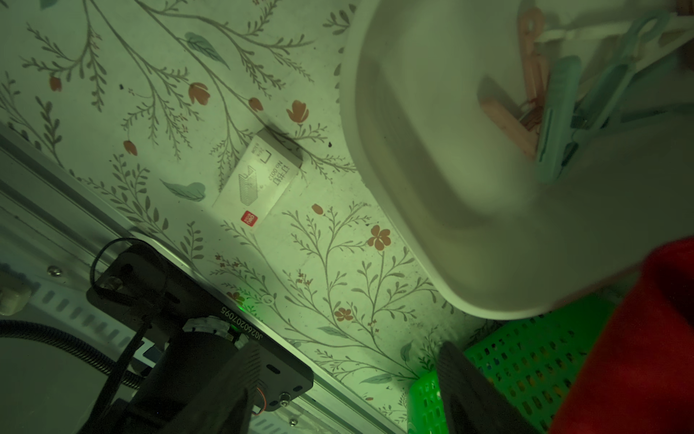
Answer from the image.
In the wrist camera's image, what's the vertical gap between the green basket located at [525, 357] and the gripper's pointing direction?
8.1cm down.
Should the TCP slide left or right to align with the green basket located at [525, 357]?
Right.
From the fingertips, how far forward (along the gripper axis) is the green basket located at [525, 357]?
5.5cm.
